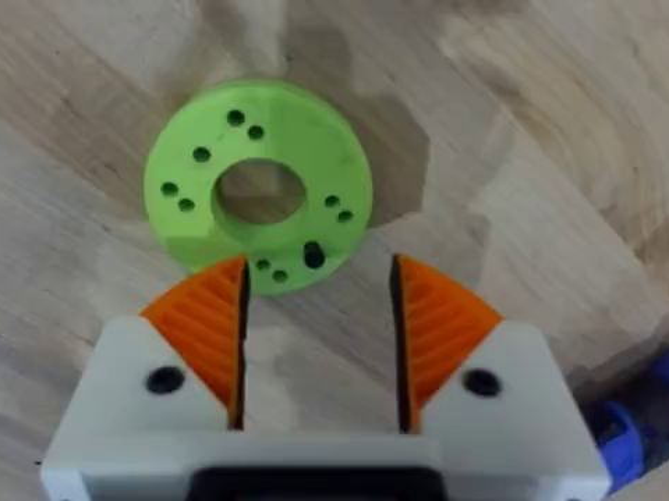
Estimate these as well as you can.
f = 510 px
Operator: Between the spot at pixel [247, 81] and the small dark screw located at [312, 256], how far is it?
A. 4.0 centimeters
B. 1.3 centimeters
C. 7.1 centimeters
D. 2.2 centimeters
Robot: C
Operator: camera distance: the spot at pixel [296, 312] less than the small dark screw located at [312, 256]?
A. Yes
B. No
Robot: B
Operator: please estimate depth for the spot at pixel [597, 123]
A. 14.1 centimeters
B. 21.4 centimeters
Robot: B
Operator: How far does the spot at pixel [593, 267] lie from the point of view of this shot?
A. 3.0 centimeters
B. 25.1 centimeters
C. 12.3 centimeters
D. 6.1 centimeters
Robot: B
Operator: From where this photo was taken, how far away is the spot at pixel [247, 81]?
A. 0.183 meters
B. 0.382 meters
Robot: A
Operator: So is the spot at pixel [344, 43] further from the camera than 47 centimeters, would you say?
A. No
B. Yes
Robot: A
